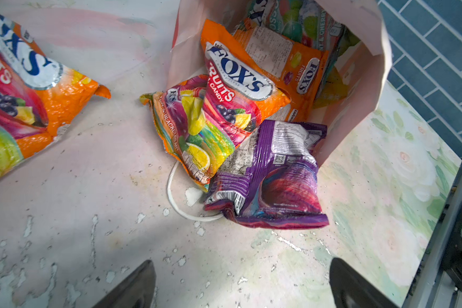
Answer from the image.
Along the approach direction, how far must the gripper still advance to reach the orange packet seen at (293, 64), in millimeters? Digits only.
212
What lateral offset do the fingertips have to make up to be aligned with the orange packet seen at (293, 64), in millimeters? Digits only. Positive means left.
-74
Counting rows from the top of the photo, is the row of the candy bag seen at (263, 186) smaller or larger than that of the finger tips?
smaller
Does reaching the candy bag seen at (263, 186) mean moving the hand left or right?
right
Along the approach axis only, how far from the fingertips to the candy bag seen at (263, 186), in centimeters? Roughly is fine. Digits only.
9
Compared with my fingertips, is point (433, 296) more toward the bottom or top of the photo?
bottom
